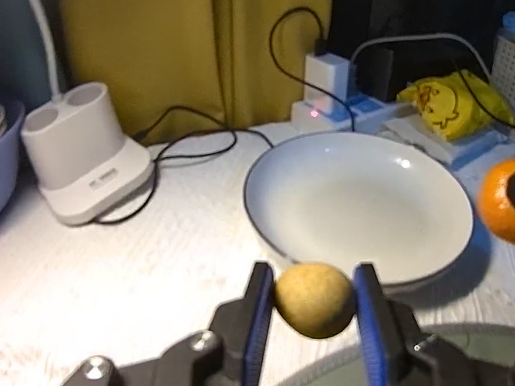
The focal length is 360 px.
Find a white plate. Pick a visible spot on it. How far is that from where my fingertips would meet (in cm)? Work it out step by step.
Where the fingertips would meet: pixel (310, 279), depth ~ 13.1 cm
White plate: pixel (360, 194), depth ~ 30.5 cm
Ahead = object depth - fingertip depth = 30.5 - 13.1 = 17.4 cm
Right of the fingertips ~ 4.2 cm
Down from the fingertips ~ -2.8 cm
Distance = sqrt(ahead**2 + right**2 + down**2) = sqrt(17.4**2 + 4.2**2 + (-2.8)**2) = 18.1 cm
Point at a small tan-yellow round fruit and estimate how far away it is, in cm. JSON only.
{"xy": [314, 301], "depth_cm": 10.5}
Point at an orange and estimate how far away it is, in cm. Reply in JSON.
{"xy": [497, 209], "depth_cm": 15.2}
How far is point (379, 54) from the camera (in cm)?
38.2
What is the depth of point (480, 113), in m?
0.358
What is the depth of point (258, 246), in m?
0.258
